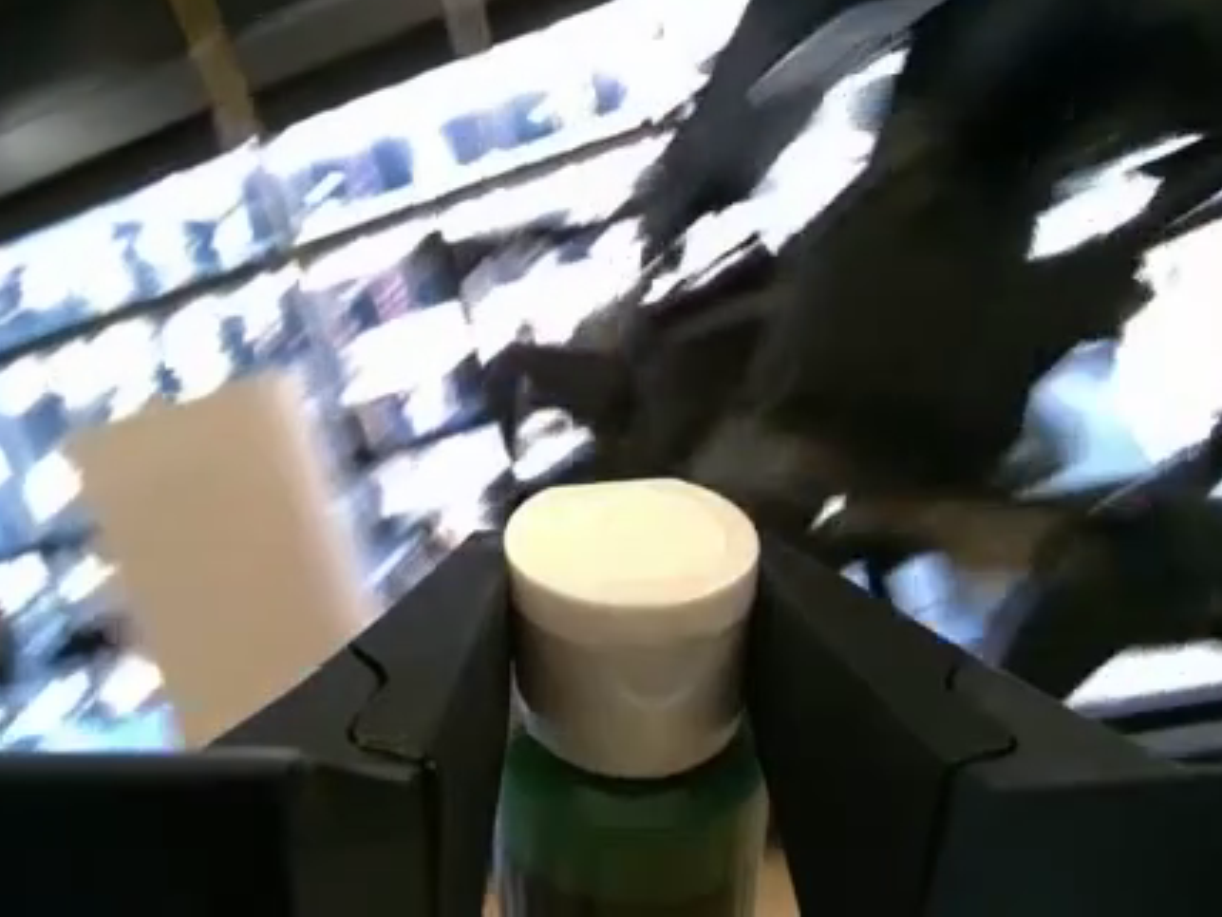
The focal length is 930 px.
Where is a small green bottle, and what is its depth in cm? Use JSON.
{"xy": [630, 815], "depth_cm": 9.3}
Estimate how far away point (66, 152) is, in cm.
351.6
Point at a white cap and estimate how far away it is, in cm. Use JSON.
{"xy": [630, 551], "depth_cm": 9.4}
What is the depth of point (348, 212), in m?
3.432
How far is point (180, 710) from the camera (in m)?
0.579
